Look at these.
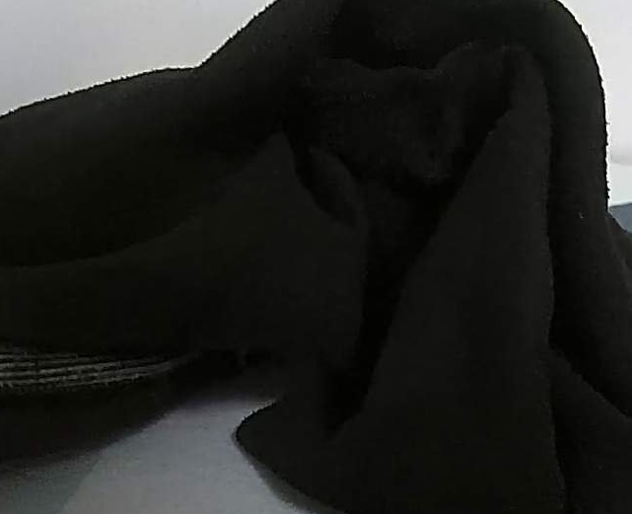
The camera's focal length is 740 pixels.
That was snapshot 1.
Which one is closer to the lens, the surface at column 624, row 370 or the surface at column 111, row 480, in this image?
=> the surface at column 624, row 370
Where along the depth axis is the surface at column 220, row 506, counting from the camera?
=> 6.7 in
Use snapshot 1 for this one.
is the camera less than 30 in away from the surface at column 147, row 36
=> yes
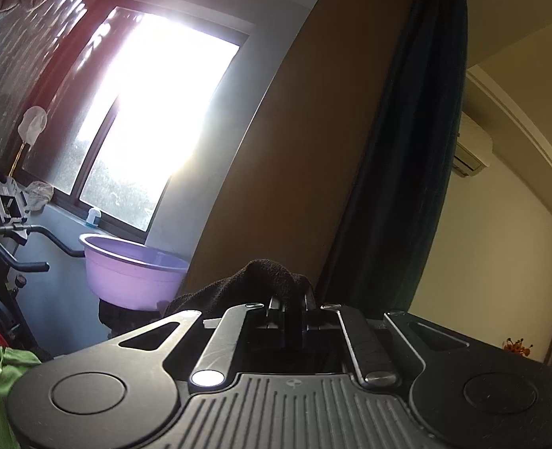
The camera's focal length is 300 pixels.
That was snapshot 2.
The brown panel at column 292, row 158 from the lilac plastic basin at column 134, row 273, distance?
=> 22.4 in
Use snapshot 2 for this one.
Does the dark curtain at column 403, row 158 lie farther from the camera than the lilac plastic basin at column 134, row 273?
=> no
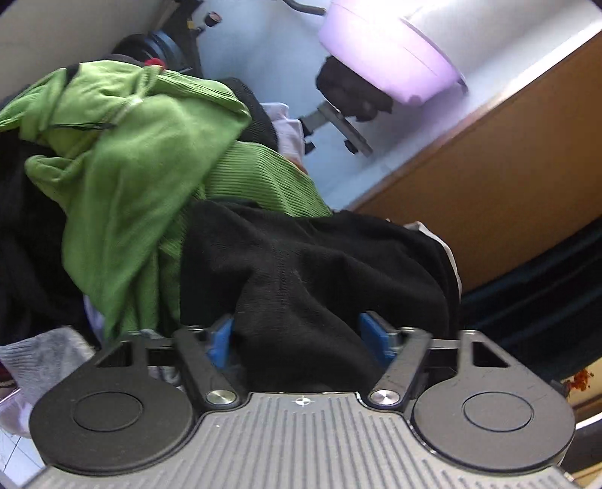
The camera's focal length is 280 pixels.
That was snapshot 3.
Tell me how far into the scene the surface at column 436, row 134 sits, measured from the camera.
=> 22.7 in
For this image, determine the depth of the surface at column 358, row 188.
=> 30.3 in
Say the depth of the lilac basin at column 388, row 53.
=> 18.8 in
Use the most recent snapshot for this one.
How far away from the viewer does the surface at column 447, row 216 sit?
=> 19.0 in
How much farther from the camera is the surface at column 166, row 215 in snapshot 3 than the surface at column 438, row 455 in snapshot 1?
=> 1.8 in
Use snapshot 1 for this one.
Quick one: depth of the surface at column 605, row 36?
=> 14.7 in
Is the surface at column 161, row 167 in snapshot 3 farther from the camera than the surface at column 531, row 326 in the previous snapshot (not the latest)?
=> no
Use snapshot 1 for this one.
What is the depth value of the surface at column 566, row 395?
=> 5.4 in
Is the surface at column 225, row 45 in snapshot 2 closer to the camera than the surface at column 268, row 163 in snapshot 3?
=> no
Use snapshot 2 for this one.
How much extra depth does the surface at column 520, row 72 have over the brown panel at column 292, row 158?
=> 10.5 in
